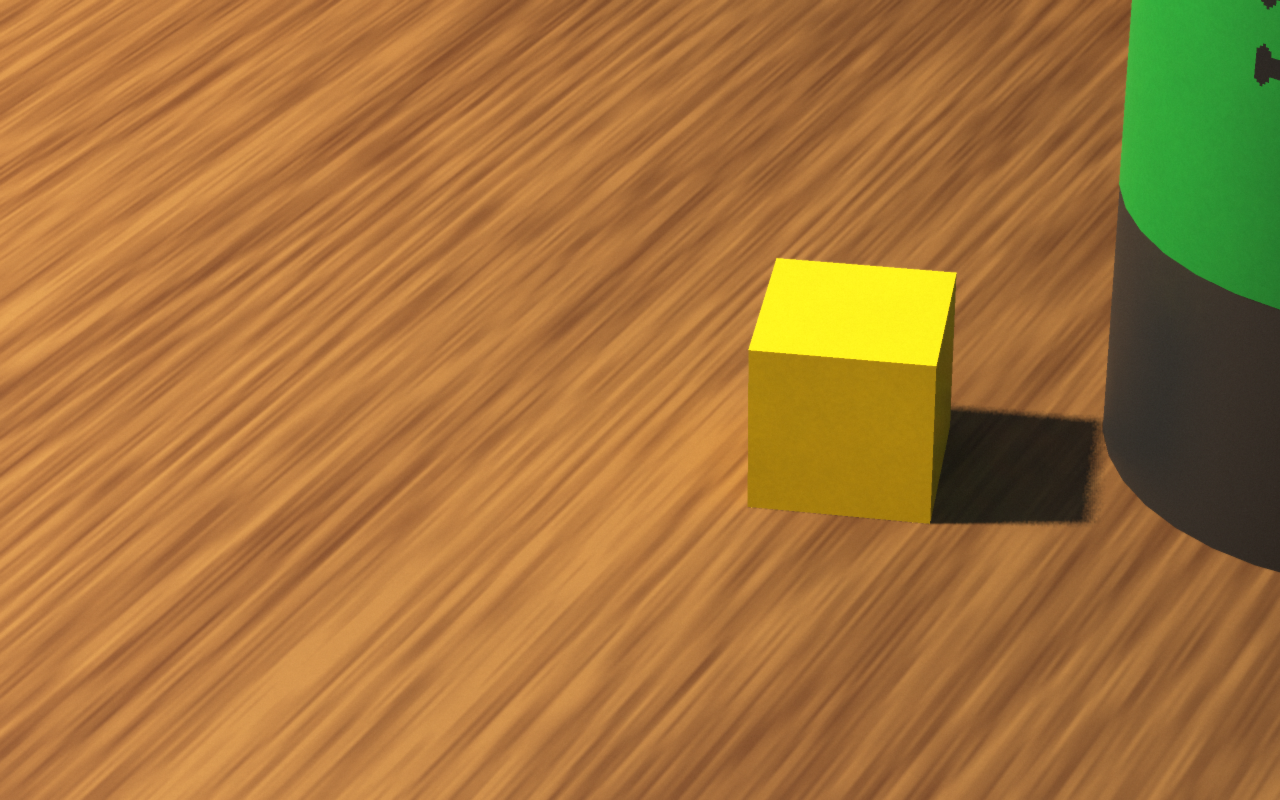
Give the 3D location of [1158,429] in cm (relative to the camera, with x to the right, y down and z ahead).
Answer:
(7.1, 0.4, 46.8)

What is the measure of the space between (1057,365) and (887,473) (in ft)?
0.163

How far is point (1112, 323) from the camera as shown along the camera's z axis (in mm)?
481

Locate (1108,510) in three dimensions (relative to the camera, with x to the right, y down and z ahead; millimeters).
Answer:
(65, 15, 475)

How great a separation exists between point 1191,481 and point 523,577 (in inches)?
3.59

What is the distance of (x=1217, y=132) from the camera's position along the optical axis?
43.8 cm

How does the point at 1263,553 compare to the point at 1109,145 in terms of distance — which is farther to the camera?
the point at 1109,145

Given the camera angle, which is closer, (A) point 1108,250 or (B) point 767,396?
(B) point 767,396

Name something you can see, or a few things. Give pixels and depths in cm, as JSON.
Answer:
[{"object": "block", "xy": [850, 390], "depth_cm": 46.4}]

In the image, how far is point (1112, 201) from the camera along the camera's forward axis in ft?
1.806

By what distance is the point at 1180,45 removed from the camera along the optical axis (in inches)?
17.28

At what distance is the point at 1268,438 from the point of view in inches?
17.82

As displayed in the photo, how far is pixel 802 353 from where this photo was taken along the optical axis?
1.518 feet

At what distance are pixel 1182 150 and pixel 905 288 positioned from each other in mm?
49

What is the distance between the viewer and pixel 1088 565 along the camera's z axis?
0.464 metres

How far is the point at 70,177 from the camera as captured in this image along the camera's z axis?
1.843ft

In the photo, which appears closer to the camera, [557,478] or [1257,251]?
[1257,251]

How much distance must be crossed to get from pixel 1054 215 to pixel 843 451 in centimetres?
9.4
